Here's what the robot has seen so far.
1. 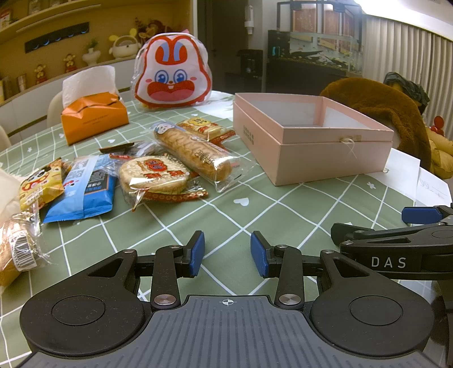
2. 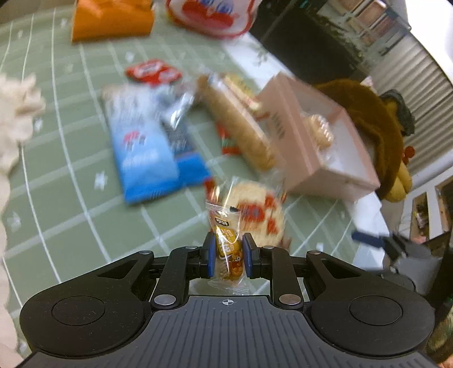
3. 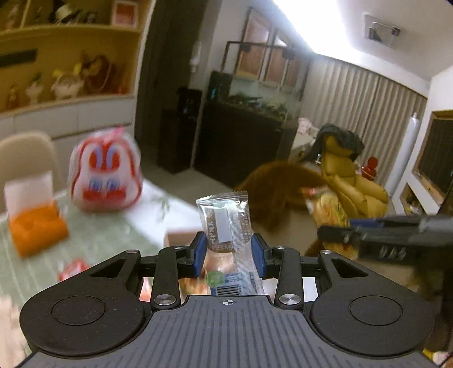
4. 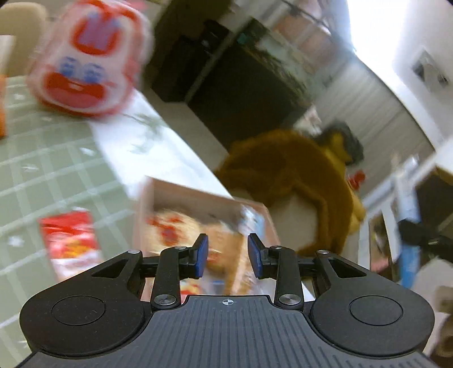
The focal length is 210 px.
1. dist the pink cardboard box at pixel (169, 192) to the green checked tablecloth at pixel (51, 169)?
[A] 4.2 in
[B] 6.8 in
B
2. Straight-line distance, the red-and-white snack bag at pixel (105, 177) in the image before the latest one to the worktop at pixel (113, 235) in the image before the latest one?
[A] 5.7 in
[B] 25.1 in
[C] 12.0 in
A
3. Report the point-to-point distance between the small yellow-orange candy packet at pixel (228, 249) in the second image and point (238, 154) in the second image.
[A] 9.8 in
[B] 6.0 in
B
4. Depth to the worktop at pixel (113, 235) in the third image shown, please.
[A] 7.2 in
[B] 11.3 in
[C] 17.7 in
C
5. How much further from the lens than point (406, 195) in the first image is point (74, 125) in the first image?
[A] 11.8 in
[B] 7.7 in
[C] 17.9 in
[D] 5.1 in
D
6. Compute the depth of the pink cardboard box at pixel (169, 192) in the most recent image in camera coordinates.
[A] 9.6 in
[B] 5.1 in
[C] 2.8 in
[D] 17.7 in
A
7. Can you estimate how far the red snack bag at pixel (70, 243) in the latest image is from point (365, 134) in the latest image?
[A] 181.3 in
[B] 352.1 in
A
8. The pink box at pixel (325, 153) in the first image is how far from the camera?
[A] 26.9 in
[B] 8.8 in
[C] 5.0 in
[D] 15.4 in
B
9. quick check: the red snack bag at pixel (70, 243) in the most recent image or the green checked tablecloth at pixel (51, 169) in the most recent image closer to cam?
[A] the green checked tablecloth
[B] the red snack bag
B
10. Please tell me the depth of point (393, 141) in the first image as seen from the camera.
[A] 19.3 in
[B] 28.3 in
A
